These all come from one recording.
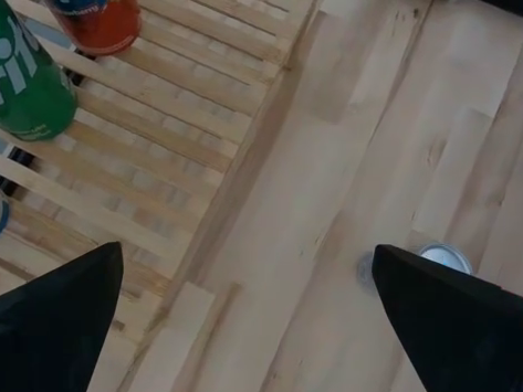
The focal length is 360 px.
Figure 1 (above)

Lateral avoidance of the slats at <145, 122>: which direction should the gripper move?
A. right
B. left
A
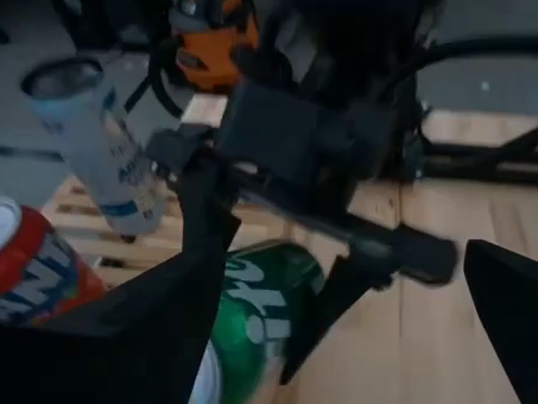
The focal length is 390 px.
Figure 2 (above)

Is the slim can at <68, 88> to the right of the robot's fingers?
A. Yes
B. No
B
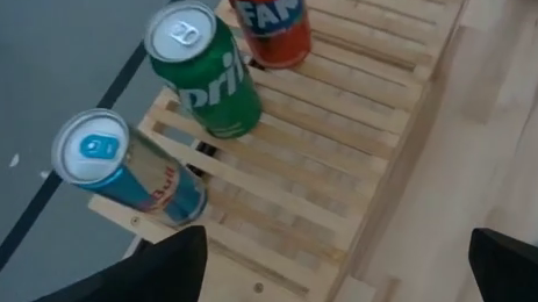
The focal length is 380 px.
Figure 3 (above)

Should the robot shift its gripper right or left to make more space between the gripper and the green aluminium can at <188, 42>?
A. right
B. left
A
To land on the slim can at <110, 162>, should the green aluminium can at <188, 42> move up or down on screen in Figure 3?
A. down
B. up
A
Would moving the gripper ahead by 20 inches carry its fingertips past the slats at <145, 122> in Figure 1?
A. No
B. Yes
B
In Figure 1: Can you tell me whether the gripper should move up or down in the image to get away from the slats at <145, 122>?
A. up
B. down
B
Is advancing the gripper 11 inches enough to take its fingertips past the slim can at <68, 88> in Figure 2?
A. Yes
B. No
A
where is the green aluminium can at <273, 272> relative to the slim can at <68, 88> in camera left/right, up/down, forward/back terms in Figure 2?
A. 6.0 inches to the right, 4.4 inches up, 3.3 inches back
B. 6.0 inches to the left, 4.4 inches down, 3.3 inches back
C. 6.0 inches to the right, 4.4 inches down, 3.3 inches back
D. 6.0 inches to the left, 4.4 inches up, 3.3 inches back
C
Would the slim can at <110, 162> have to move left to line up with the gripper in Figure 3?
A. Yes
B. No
B
